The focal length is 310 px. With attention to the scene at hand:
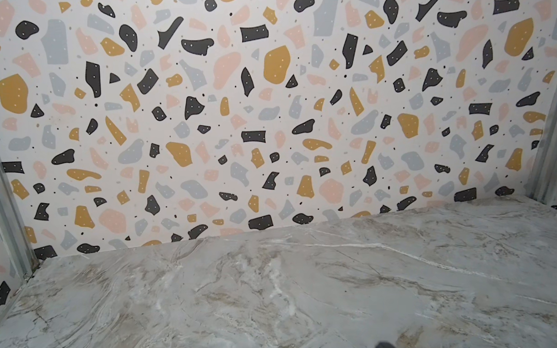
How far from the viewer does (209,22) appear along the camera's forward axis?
56.5 cm

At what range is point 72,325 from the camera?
0.426 meters

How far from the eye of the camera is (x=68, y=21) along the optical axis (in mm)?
487

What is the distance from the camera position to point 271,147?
67.7cm

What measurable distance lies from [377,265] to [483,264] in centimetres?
17.4

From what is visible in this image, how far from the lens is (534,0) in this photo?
0.725 m

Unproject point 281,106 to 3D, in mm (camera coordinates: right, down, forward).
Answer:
(-1, -126, 656)

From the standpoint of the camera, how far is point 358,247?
2.120 ft

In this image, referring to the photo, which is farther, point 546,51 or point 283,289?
point 546,51

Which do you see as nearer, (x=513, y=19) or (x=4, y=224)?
(x=4, y=224)

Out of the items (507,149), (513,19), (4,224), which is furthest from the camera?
(507,149)

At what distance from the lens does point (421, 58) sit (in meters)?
0.708

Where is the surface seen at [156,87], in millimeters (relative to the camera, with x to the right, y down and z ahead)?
(-238, -155, 567)

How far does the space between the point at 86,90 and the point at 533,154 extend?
1001 millimetres

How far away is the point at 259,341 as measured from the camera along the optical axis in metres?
0.427

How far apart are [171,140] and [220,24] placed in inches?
8.89

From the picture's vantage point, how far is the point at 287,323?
0.458m

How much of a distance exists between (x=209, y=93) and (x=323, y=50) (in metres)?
0.236

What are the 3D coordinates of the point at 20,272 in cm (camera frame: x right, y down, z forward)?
(-55.5, 19.8, 56.0)

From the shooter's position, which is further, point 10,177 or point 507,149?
point 507,149

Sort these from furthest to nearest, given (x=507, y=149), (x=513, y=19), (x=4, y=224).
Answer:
(x=507, y=149)
(x=513, y=19)
(x=4, y=224)

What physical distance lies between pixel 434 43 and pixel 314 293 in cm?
52.3

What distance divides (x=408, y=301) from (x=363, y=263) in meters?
0.100
